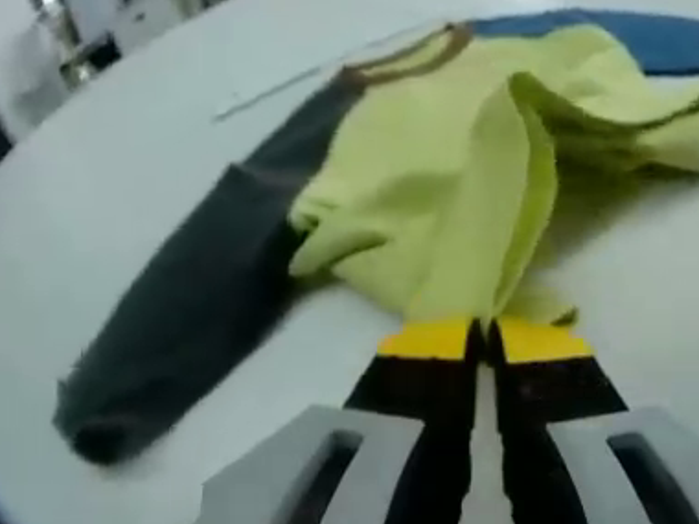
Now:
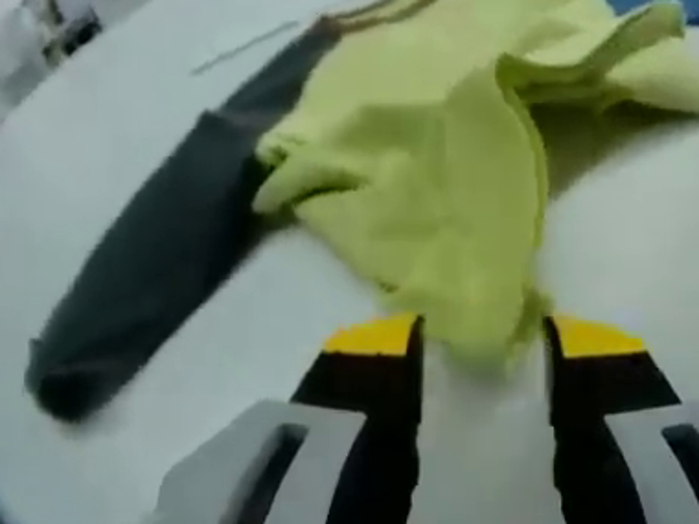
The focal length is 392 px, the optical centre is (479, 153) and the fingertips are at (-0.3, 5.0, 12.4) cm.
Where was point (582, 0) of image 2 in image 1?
[605, 54]
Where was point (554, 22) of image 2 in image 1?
[578, 80]
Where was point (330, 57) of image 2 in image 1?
[355, 112]
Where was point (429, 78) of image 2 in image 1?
[455, 138]
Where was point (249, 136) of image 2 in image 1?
[278, 197]
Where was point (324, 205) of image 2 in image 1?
[361, 263]
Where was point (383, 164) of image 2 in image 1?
[413, 225]
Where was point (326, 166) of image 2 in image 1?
[358, 229]
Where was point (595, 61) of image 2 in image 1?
[625, 128]
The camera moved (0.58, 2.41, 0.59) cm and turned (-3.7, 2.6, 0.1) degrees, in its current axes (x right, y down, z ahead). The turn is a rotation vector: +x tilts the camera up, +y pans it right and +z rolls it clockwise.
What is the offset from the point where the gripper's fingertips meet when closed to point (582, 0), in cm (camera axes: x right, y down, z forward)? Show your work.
In image 1: (605, 54)
Lens distortion: too large to triangulate
Depth by eye: about 29.7 cm
Right of the camera: about 8.5 cm
Down from the camera: about -12.6 cm
From the fingertips = (right, down, depth) - fingertips = (8.5, -12.6, 29.7) - (-0.3, 5.0, 12.4) = (8.8, -17.6, 17.3) cm
Between the fingers? no
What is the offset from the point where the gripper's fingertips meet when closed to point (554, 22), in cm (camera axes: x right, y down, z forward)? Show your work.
In image 1: (578, 80)
Lens distortion: too large to triangulate
Depth by eye: about 25.1 cm
Right of the camera: about 5.1 cm
Down from the camera: about -8.8 cm
From the fingertips = (right, down, depth) - fingertips = (5.1, -8.8, 25.1) - (-0.3, 5.0, 12.4) = (5.4, -13.8, 12.7) cm
Between the fingers? no
